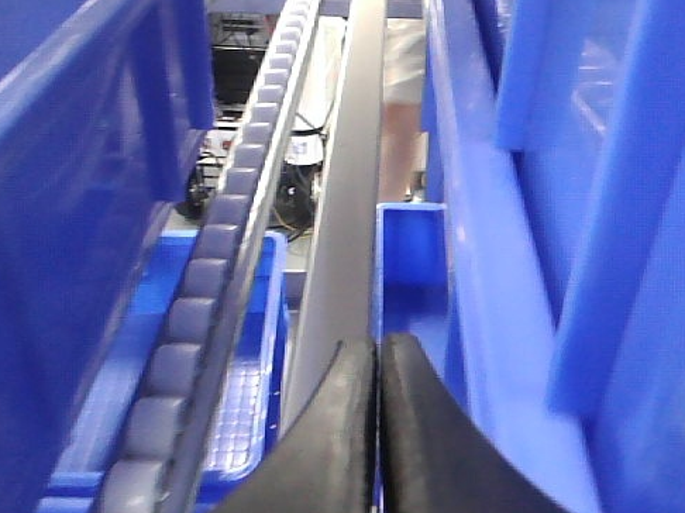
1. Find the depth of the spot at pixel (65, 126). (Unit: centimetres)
The depth is 29.3 centimetres.
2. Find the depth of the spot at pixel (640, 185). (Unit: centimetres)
The depth is 13.0 centimetres.
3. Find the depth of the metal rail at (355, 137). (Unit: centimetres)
The depth is 60.1 centimetres.
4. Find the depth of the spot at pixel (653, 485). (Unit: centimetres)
The depth is 16.1 centimetres.
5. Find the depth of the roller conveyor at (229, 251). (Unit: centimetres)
The depth is 45.0 centimetres.
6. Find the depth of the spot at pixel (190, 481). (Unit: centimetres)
The depth is 34.4 centimetres.
